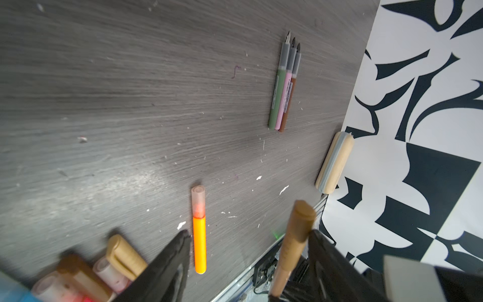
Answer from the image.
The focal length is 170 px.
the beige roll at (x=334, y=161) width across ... 5.7 cm.
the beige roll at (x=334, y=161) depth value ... 47.9 cm.
